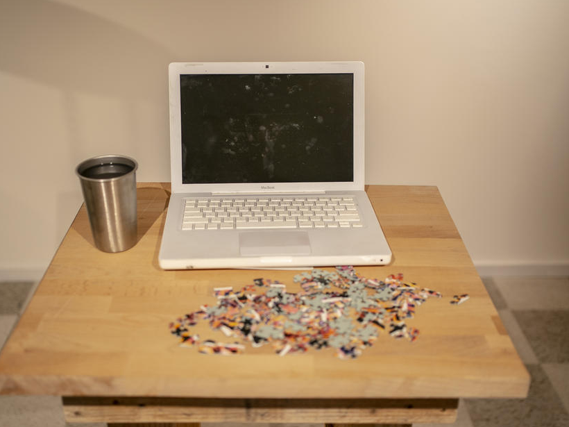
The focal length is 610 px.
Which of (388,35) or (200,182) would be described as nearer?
(200,182)

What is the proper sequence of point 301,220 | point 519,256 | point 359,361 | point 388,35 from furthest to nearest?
point 519,256 → point 388,35 → point 301,220 → point 359,361

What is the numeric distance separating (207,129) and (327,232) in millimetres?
358

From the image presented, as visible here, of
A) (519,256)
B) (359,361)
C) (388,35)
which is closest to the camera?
(359,361)

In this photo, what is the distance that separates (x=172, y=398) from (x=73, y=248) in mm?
411

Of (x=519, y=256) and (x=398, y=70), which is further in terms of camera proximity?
(x=519, y=256)

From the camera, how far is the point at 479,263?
2204mm

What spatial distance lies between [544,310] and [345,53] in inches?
44.4

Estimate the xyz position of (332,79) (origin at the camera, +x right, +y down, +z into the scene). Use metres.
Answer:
(0.11, -0.30, 1.36)

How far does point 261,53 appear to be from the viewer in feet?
5.81

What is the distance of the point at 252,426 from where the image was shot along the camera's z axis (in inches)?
67.3

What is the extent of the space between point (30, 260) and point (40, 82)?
2.16ft

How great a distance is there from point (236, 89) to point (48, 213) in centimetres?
100

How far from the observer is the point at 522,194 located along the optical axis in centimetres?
207

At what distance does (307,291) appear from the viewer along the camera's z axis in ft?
3.66

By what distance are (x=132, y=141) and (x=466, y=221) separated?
3.75 ft

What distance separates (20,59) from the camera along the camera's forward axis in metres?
1.76

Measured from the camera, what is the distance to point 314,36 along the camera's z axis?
1.74 m

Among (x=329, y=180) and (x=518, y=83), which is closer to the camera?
(x=329, y=180)

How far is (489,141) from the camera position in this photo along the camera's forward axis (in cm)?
196

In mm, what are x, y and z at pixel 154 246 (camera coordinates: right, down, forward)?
(-268, 69, 1252)

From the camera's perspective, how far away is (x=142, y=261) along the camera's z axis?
3.95 feet

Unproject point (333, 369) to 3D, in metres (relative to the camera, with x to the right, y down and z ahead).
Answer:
(0.08, 0.24, 0.94)
